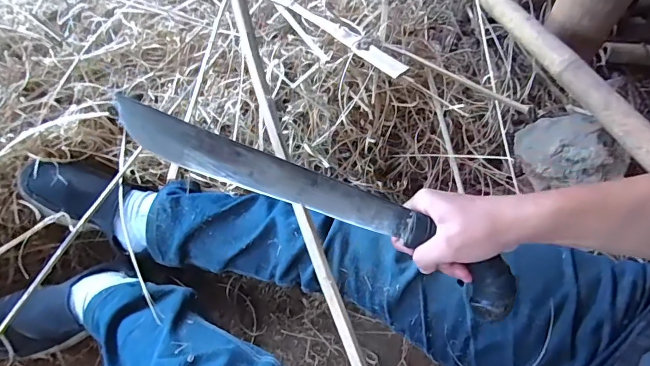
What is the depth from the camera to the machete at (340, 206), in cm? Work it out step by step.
Opposite edges: (113, 97), (515, 299)
Actual span parallel to the image plane ≈ 40.1 cm
Span in the image = √((515 − 113)² + (299 − 97)²) = 450 px
Focal length ≈ 410 px
Depth = focal length × actual span ÷ span in the image = 410 × 40.1 ÷ 450 = 36.5 cm
